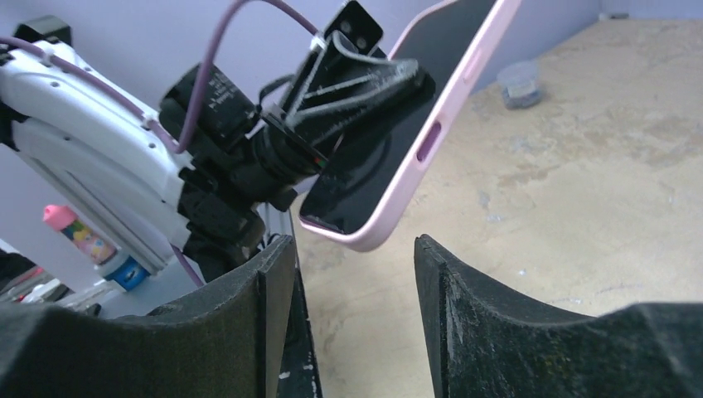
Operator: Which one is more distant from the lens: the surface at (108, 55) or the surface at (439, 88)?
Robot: the surface at (108, 55)
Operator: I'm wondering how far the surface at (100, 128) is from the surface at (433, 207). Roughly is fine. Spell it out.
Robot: thirty-eight centimetres
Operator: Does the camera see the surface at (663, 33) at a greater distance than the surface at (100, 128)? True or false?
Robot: true
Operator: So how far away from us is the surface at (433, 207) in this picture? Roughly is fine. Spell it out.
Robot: forty-eight centimetres
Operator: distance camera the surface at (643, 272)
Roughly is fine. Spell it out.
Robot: twenty-nine centimetres
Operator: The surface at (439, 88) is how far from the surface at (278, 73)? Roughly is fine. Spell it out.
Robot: fifty-three centimetres
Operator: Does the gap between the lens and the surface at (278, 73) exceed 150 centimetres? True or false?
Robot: false
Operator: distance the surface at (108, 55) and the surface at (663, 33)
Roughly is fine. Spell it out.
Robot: eighty-six centimetres
